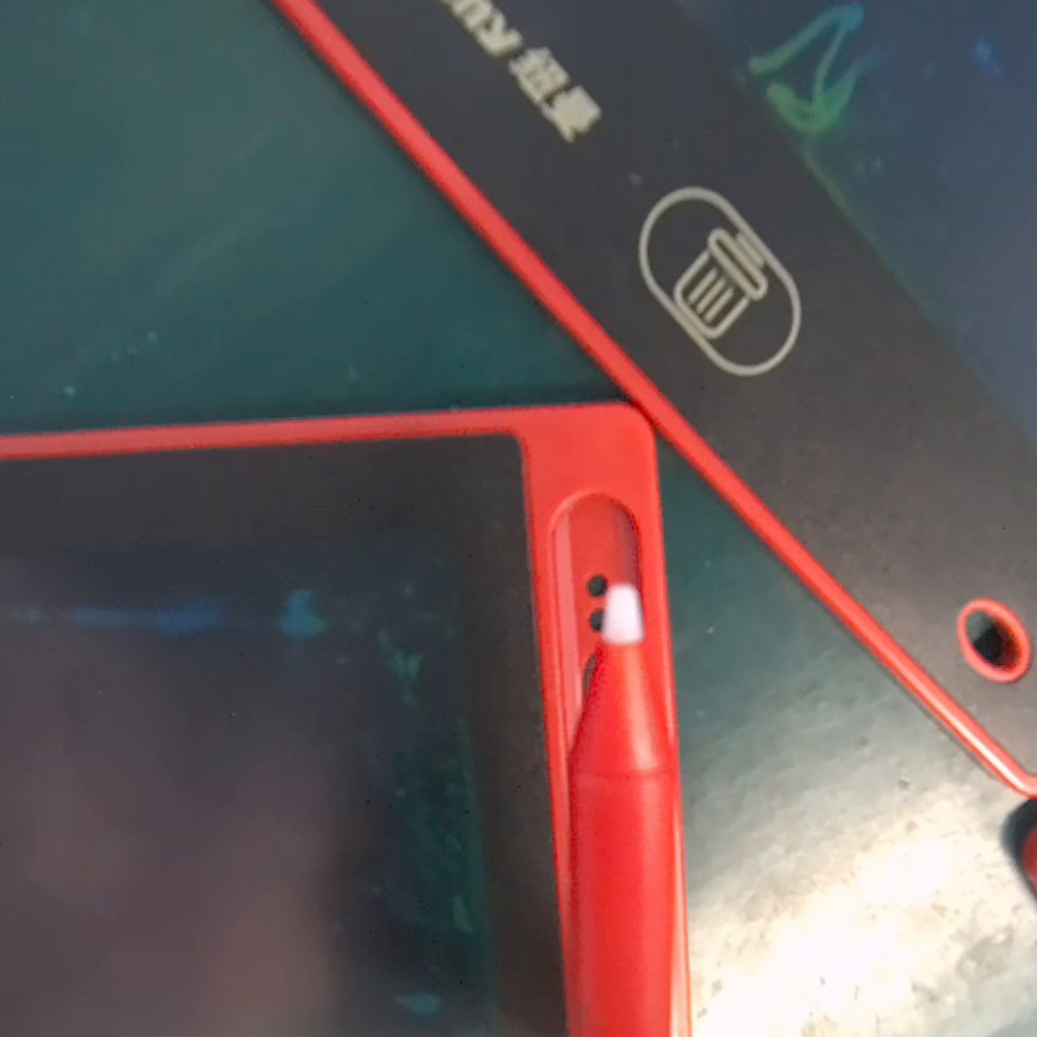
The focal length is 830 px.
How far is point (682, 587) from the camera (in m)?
0.102
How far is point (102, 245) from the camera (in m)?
0.089
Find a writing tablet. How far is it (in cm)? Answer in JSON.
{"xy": [1015, 177], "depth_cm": 9.5}
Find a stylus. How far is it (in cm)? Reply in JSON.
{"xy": [626, 792], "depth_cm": 8.1}
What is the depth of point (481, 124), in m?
0.089
